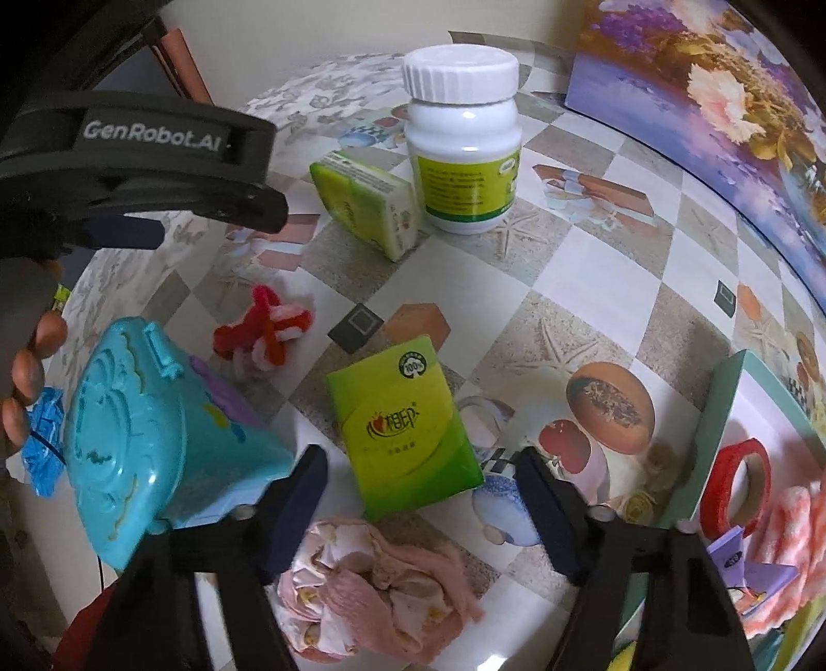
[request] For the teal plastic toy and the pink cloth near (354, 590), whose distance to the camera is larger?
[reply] pink cloth
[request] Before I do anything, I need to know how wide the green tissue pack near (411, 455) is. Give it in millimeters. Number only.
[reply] 44
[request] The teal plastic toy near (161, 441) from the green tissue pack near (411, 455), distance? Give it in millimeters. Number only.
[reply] 83
